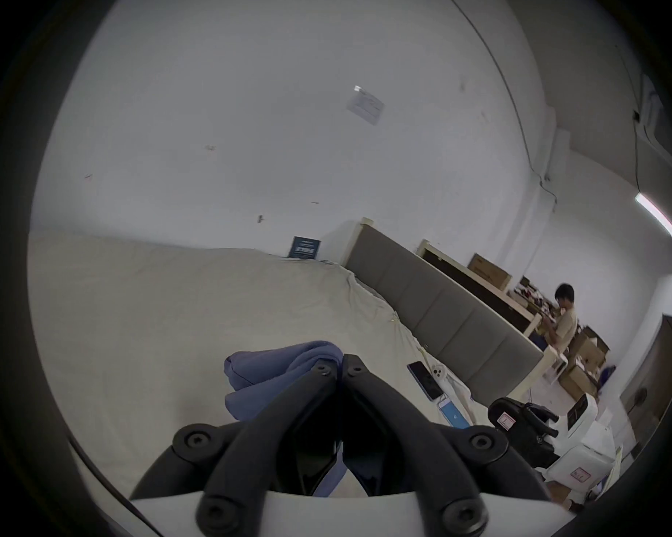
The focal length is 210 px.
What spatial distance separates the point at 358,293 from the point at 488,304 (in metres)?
1.16

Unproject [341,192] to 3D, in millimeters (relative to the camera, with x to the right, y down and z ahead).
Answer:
(29, -445, 1152)

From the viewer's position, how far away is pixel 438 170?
141.3 centimetres

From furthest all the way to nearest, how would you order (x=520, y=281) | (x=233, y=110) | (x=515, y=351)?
(x=520, y=281) > (x=233, y=110) > (x=515, y=351)

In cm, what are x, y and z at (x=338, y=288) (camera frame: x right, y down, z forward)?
(1.1, 9.8, 100.4)

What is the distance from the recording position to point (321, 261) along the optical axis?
126.0cm

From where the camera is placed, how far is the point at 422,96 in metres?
0.99

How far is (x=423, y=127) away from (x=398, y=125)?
24.6 cm

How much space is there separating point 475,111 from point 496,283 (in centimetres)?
235.1

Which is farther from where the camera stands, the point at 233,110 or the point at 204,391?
the point at 233,110

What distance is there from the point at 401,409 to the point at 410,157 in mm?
1511

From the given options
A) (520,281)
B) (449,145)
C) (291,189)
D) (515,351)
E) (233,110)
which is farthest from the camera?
(520,281)

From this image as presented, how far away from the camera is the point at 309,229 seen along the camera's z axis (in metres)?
1.18

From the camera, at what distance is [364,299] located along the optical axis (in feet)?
3.20

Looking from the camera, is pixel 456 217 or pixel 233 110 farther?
pixel 456 217

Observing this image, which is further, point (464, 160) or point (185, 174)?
point (464, 160)

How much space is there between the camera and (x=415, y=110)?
3.392 feet

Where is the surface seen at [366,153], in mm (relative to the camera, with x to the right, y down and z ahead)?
(175, -677, 1084)

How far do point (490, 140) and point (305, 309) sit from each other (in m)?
2.45

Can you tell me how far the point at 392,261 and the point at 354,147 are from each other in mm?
672

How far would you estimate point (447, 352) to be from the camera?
0.70m

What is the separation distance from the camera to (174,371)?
0.34m

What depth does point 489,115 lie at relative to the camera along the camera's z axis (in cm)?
131.7
